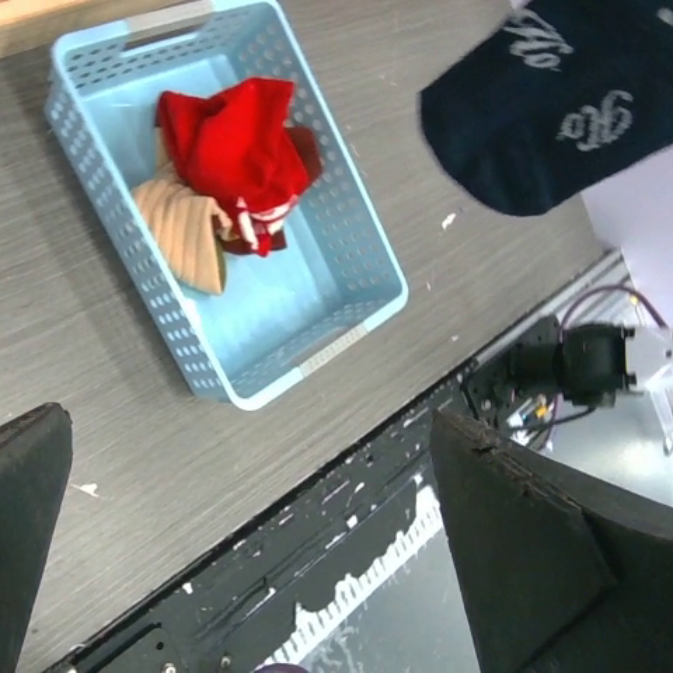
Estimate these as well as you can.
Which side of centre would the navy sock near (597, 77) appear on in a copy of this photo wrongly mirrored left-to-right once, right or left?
left

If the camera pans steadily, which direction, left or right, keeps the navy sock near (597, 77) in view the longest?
right

